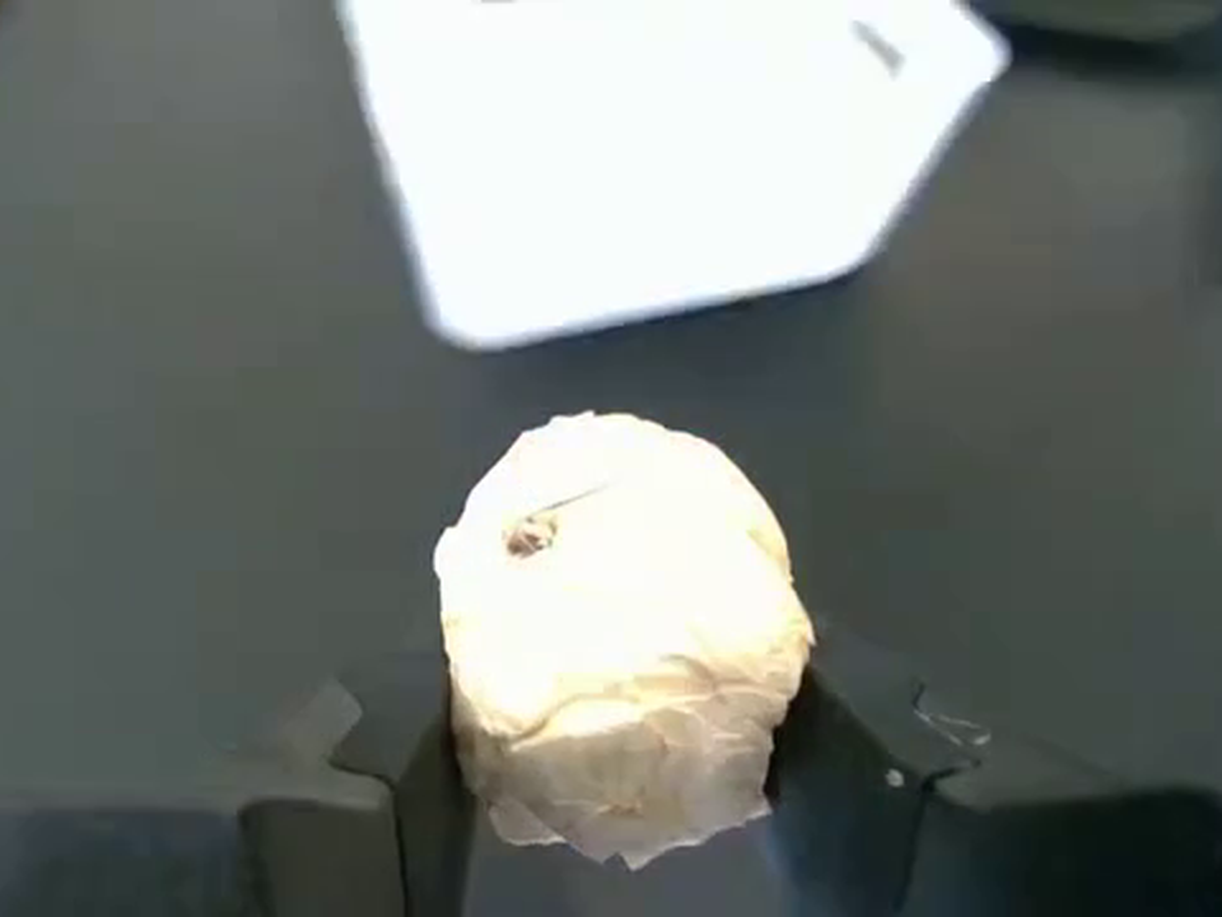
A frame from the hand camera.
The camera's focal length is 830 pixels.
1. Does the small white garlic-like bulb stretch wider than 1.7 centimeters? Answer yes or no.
Yes
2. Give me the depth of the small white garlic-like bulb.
8 centimeters
